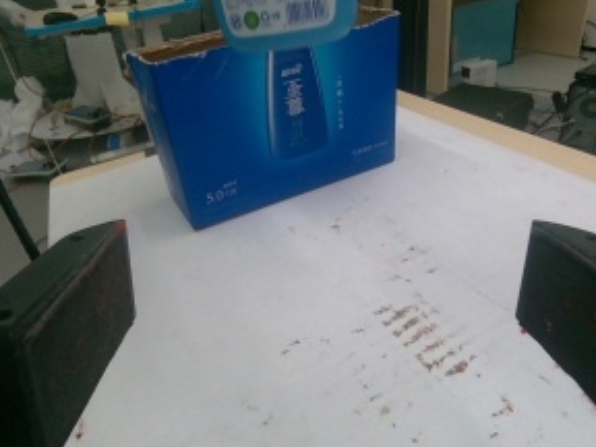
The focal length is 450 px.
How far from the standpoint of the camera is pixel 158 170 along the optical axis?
0.61 meters

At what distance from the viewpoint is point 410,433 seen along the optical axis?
0.25m

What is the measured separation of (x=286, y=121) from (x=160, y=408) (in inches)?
11.21

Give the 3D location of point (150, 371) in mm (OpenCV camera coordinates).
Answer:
(-104, 104, 315)

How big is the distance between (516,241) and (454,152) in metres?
0.18

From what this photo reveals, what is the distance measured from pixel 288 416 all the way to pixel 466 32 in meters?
2.58

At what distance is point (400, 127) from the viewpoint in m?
0.61

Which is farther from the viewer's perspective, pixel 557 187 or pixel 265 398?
pixel 557 187

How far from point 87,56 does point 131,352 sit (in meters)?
3.15

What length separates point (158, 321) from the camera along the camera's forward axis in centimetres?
35.7

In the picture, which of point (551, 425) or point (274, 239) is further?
point (274, 239)

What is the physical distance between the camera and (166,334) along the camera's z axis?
34.5 centimetres

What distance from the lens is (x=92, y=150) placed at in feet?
10.40

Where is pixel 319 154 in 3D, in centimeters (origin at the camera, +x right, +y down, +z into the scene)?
(2.3, -7.4, 48.3)

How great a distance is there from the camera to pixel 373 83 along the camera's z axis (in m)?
0.47

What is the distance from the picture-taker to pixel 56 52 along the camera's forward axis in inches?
138.16

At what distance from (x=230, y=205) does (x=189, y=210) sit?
4.3 centimetres

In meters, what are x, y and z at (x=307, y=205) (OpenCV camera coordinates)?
(0.009, -0.019, 0.473)

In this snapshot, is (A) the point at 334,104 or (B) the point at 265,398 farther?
(A) the point at 334,104

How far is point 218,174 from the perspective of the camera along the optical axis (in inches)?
17.37

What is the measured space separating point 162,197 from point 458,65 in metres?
2.26
